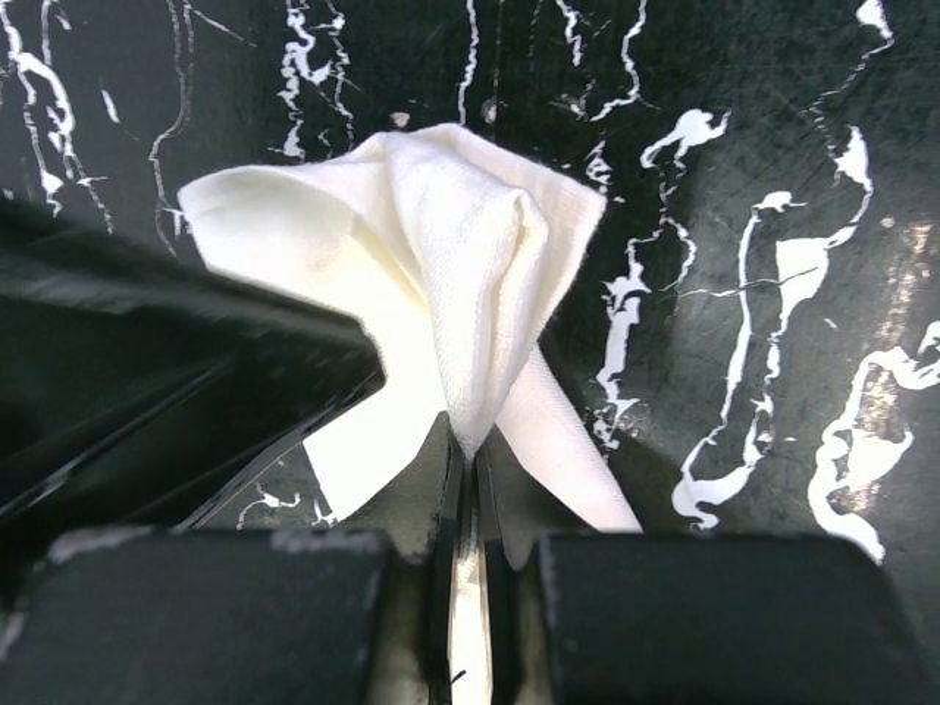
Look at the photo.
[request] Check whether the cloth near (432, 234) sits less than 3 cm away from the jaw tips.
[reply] No
